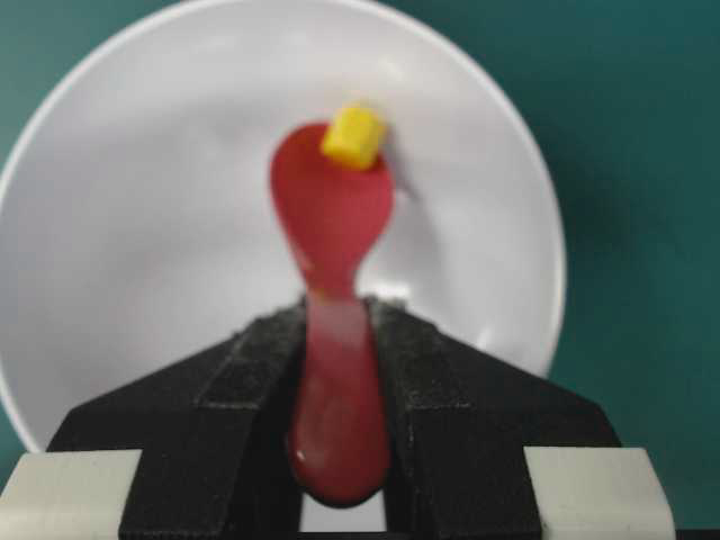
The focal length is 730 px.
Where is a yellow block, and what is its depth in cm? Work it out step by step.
Pixel: (351, 143)
Endpoints: (341, 164), (369, 109)
Size in the image = √((369 − 341)² + (164 − 109)²) = 62 px
Physical size ≈ 1.9 cm
Distance from the camera = focal length × physical size / size in the image = 730 × 1.9 / 62 = 22.4 cm
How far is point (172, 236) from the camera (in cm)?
24.4
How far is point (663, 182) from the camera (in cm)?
25.7
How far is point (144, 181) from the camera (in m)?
0.235
